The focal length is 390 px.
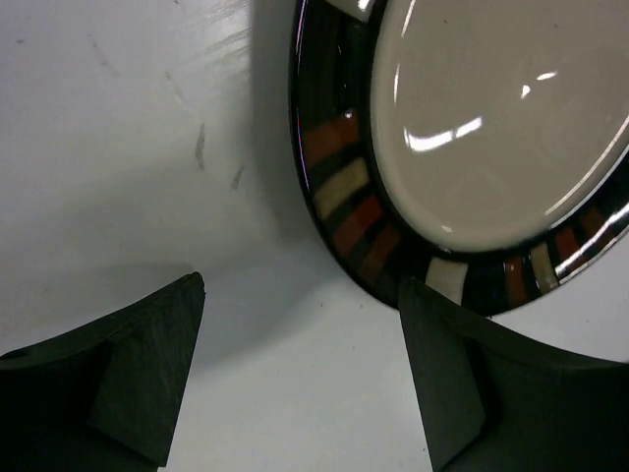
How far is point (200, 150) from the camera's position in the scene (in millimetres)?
133

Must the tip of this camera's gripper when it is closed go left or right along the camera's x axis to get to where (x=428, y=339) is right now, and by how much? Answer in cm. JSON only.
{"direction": "right", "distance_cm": 3.8}

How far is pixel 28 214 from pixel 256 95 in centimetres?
8.3

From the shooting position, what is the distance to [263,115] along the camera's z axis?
13.6 cm

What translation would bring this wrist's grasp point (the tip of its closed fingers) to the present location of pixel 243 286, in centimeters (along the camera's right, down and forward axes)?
(-2.5, 0.3, 1.4)

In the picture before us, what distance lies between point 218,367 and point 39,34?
5.52 inches

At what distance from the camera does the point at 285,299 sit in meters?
0.175

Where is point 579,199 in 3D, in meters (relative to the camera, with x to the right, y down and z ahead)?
(0.139, -0.020, 0.203)

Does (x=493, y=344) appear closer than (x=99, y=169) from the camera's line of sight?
Yes

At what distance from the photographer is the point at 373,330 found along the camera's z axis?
0.206 m

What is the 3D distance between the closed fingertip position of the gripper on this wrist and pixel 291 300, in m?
0.030

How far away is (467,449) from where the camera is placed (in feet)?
0.272

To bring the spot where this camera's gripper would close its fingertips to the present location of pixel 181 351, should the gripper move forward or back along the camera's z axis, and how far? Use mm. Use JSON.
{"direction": "back", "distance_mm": 25}

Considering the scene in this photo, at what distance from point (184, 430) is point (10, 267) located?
11.0 cm

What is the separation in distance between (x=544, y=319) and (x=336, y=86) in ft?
0.762

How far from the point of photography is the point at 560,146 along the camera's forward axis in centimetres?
18.6

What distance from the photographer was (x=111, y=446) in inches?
3.26

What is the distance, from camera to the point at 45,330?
0.140 meters

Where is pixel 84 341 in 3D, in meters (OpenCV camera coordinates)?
(-0.051, 0.023, 0.082)

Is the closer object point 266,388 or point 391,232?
point 391,232

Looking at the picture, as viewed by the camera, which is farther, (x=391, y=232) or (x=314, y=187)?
(x=391, y=232)

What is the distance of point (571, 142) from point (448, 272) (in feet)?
0.292

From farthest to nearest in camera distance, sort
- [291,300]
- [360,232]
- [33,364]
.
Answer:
[291,300] > [360,232] > [33,364]

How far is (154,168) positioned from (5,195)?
44mm

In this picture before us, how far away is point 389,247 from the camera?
161 millimetres

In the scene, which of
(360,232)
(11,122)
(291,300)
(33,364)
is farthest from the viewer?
(291,300)

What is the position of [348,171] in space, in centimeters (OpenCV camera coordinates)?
(1.1, -2.3, 13.9)
